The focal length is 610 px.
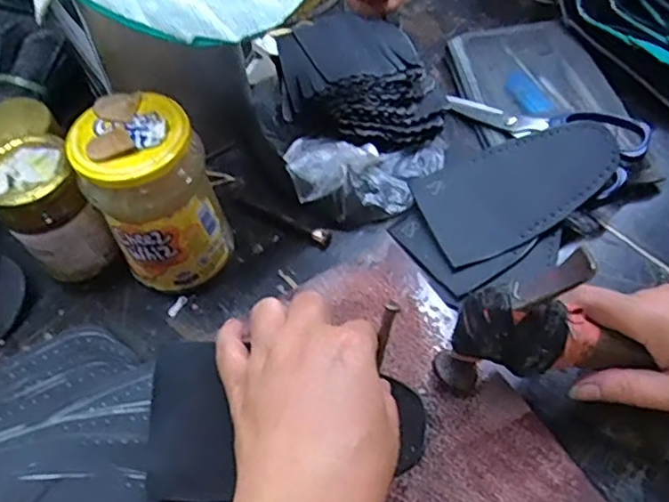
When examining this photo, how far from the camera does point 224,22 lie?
1.076 ft

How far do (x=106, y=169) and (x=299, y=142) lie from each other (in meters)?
0.156

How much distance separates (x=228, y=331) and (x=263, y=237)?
0.537 ft

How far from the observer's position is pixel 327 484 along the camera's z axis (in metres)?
0.241

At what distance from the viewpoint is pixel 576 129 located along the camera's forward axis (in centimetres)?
47.0

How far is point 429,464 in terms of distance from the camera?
1.172 ft

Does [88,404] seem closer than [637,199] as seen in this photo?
Yes

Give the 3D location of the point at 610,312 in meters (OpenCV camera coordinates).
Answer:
(0.157, 0.035, 0.341)

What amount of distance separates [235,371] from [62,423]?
4.99 inches

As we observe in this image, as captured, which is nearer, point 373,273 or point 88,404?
point 88,404

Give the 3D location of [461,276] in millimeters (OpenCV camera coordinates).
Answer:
(93, 19, 442)

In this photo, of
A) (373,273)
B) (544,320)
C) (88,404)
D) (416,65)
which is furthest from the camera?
(416,65)

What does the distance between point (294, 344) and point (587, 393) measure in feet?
0.613

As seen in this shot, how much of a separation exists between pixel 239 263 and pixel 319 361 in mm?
209

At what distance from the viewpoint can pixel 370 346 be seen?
29.7 cm

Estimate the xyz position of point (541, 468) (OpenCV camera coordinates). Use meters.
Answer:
(0.120, 0.126, 0.349)

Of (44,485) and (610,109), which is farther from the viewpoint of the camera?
(610,109)

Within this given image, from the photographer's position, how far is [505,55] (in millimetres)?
567

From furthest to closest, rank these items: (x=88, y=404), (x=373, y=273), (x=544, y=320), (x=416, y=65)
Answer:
(x=416, y=65), (x=373, y=273), (x=88, y=404), (x=544, y=320)

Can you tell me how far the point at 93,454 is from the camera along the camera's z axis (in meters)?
0.352

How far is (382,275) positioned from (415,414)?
0.108 m

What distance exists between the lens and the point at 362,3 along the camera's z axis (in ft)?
1.755

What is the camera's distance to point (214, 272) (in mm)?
452
